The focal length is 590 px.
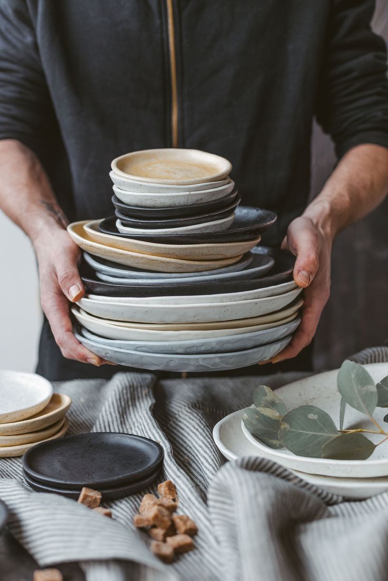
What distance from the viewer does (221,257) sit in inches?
30.7

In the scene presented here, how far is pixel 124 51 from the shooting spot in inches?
46.8

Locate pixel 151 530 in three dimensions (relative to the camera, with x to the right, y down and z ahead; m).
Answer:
(-0.04, 0.24, 0.60)

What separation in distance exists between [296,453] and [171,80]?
2.73ft

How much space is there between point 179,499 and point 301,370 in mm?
772

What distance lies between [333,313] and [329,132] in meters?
0.99

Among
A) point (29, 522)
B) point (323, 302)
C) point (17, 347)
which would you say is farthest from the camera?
point (17, 347)

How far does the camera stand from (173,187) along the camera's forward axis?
0.73m

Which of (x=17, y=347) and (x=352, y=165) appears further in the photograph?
(x=17, y=347)

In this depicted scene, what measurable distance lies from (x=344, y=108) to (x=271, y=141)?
187 mm

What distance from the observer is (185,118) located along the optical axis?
1220mm

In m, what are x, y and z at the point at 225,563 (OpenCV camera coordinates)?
(0.03, 0.24, 0.52)

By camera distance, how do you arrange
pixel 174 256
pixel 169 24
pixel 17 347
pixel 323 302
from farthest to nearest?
pixel 17 347 > pixel 169 24 > pixel 323 302 > pixel 174 256

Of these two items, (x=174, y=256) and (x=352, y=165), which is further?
(x=352, y=165)

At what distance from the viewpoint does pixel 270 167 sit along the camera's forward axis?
1.28 m

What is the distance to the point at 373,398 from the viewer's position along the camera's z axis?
650 millimetres

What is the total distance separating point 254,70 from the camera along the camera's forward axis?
3.99 feet

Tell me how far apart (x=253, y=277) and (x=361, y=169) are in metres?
0.55

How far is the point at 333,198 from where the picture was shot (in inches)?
45.1

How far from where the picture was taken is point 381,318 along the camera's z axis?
7.27ft

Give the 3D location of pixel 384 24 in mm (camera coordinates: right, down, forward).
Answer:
(641, -896, 1999)

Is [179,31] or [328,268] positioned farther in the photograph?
[179,31]

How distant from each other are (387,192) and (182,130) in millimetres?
514
